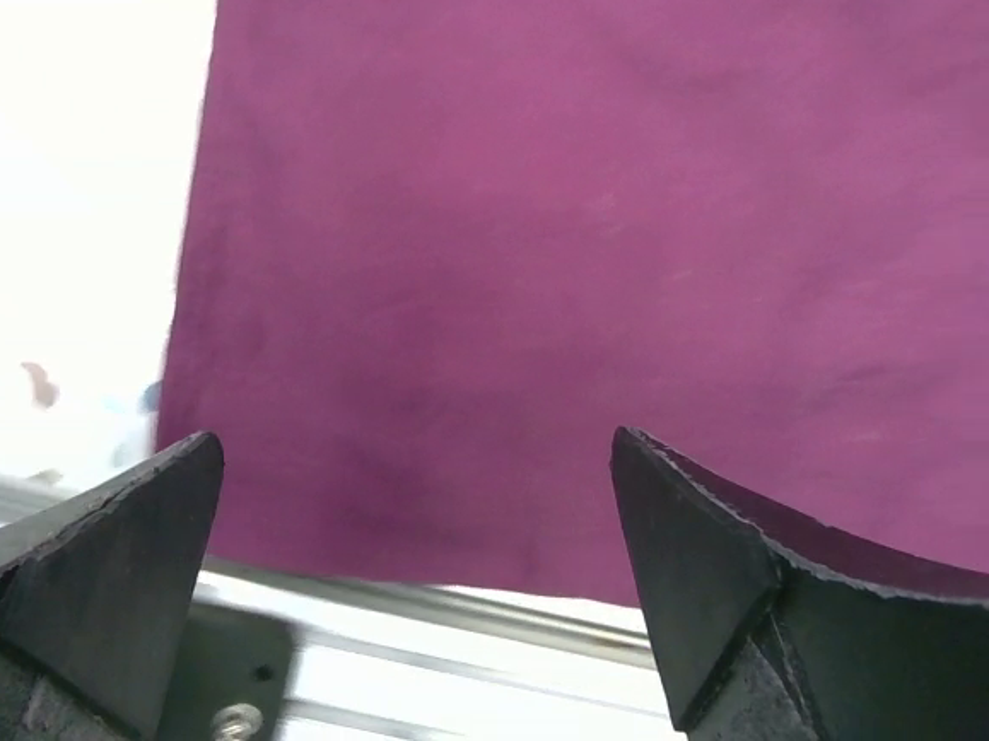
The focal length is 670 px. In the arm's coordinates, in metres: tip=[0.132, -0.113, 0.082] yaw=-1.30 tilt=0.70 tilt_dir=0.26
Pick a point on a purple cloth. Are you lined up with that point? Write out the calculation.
Purple cloth: at (547, 185)
Where the gripper would land, going straight down: (424, 380)
Gap right in the picture ≈ 0.039 m
Gap up in the picture ≈ 0.064 m
Picture right, in the arm's axes = (cos(yaw), sin(yaw)) = (cos(-1.30), sin(-1.30)) = (0.267, -0.964)
Picture up, in the arm's axes = (-sin(yaw), cos(yaw)) = (0.964, 0.267)
Move = gap right · picture right + gap up · picture up = 0.039 · (0.267, -0.964) + 0.064 · (0.964, 0.267) = (0.072, -0.021) m
New position = tip + move = (0.132, -0.113) + (0.072, -0.021) = (0.204, -0.134) m
Length of the move = √(0.072² + (-0.021)²) = 0.075 m
Lined up (within 0.02 m)? 0.075 ≥ 0.02, so no
